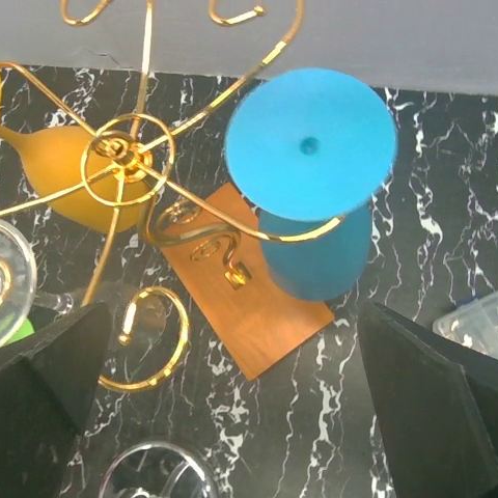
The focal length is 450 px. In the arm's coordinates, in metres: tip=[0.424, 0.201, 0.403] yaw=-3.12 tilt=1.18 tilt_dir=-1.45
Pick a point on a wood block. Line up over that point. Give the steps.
Wood block: pixel (264, 322)
Going straight down, the gripper lands at: (313, 366)
Offset right in the picture ~ -0.051 m
Offset up in the picture ~ 0.049 m
Picture right, in the arm's axes = (cos(yaw), sin(yaw)) = (cos(-3.12), sin(-3.12)) = (-1.000, -0.022)
Picture up, in the arm's axes = (-sin(yaw), cos(yaw)) = (0.022, -1.000)
Move = offset right * picture right + offset up * picture up = -0.051 * (-1.000, -0.022) + 0.049 * (0.022, -1.000) = (0.052, -0.048) m
New position = tip + move = (0.424, 0.201) + (0.052, -0.048) = (0.476, 0.153) m
Length of the move = sqrt(0.052**2 + (-0.048)**2) = 0.071 m
Already lined up (within 0.02 m)? 0.071 >= 0.02, so no
